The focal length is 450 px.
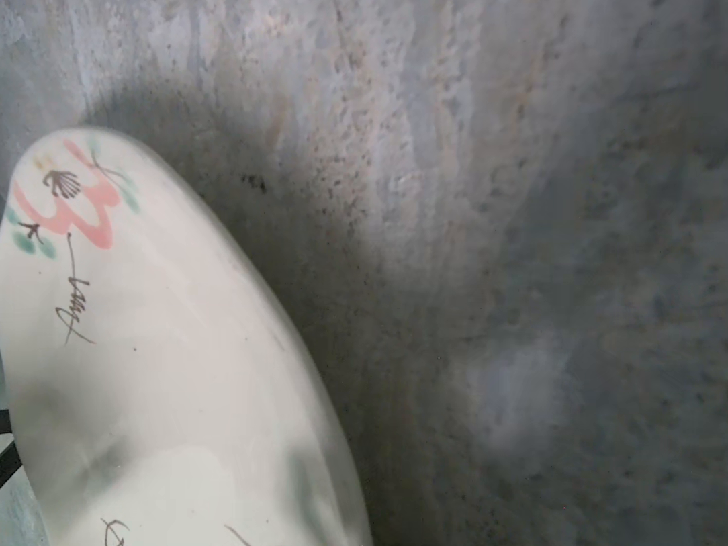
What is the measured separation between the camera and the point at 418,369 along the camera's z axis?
0.09 meters

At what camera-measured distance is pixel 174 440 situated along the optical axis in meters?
0.13

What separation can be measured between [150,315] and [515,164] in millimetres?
103

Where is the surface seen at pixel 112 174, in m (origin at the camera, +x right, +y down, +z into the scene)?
(-0.062, -0.023, 0.107)

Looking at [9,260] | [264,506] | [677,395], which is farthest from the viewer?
[9,260]

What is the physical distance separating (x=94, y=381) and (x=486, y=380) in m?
0.14

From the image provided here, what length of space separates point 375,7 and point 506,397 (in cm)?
6.7

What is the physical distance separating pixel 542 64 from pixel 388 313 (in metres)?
0.04

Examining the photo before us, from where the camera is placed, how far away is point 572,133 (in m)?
0.07

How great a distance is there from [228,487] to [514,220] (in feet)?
0.32

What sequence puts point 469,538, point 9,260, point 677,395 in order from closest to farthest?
point 677,395 → point 469,538 → point 9,260

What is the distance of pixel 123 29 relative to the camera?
12.9 centimetres

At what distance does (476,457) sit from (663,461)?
2.8cm

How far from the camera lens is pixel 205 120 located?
114 mm

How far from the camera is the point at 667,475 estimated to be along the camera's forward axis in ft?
0.22

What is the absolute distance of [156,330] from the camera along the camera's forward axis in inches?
4.93

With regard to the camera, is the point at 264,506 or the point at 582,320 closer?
the point at 582,320

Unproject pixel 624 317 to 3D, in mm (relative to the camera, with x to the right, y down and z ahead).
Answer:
(36, 6, 69)

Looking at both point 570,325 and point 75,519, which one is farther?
point 75,519

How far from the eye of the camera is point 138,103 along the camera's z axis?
12.9 cm

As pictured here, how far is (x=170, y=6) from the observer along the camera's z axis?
116mm

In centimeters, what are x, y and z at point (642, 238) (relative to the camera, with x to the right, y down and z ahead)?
(3.7, -0.4, 6.7)

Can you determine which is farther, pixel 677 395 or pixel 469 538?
pixel 469 538
